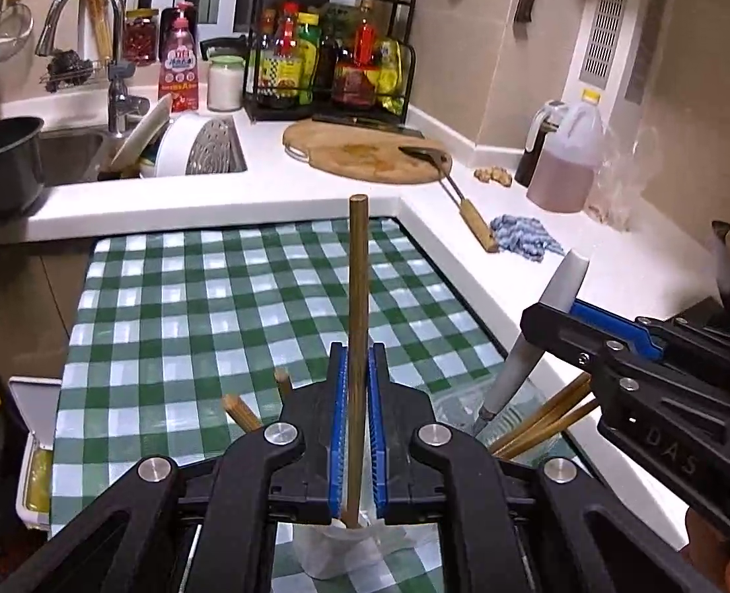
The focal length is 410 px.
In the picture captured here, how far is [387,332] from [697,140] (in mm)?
779

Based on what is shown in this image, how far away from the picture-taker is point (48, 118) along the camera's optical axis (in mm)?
754

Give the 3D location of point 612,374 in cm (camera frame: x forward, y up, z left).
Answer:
(10.7, -2.6, -7.6)

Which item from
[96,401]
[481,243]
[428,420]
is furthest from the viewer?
[481,243]

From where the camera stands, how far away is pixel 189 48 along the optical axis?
0.772 meters

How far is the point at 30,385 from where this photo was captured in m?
0.574

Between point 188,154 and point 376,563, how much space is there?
0.640 metres

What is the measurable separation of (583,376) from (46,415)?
90.4cm

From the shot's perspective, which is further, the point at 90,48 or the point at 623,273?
the point at 90,48

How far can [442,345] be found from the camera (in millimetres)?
472

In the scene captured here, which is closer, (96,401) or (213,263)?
(96,401)

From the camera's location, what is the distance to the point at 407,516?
0.228 ft

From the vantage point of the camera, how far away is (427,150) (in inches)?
29.49

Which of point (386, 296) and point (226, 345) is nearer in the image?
point (226, 345)

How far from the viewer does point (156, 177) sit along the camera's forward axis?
1.883 ft

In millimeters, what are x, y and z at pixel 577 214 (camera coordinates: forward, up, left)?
(745, 158, -440)

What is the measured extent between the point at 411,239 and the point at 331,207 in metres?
0.137

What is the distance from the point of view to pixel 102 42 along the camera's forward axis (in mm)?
722

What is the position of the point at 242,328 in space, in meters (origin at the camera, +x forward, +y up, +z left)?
(0.439, -0.037, 0.135)

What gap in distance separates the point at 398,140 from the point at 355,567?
2.583ft

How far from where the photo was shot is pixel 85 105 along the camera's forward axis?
0.788 m

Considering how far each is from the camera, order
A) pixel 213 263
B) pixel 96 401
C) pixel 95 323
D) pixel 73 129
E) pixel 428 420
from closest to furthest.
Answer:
pixel 428 420, pixel 96 401, pixel 95 323, pixel 213 263, pixel 73 129
